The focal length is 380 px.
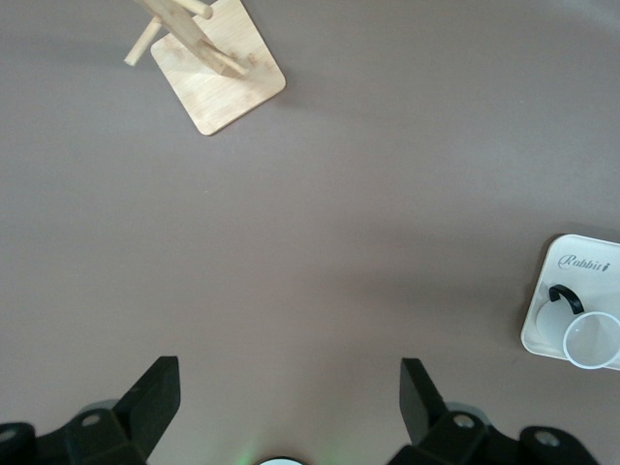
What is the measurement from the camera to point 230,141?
2.025 ft

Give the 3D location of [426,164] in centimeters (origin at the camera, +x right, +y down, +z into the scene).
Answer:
(18.8, -12.0, 62.0)

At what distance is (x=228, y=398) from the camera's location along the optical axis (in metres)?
0.697

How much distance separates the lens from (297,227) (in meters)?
0.640

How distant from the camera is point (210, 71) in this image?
0.589 m

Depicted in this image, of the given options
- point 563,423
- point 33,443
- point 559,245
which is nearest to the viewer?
point 33,443

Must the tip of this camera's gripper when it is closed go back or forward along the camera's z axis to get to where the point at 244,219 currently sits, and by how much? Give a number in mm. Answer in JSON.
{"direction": "forward", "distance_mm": 475}

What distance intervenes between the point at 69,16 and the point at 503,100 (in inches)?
27.64

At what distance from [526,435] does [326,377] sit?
2.050 ft

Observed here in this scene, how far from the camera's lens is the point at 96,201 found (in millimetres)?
636

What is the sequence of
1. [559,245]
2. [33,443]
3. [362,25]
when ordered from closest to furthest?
[33,443]
[362,25]
[559,245]

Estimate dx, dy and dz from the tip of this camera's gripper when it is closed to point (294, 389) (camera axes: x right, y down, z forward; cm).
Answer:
(-2.3, 22.1, 52.8)

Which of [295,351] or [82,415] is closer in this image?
[82,415]

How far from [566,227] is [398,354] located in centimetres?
36.2

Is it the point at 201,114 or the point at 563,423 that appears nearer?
the point at 201,114

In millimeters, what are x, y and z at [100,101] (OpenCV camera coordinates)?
(-348, -221, 608)

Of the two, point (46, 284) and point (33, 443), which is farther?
point (46, 284)

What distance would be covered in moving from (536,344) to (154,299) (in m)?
0.684

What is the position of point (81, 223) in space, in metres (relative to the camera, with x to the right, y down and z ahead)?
(-0.399, -0.023, 0.643)

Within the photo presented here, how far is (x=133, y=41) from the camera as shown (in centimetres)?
59.2

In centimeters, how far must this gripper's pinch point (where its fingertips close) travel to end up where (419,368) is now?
5.8

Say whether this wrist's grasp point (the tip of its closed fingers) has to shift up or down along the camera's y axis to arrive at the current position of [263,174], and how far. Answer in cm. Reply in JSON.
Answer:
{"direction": "up", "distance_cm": 16.5}

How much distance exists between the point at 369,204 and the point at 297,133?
168 mm

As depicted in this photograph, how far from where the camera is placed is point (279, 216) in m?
0.638

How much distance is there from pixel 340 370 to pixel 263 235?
0.929ft

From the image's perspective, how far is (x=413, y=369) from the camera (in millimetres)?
137

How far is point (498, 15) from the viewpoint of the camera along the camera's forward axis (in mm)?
580
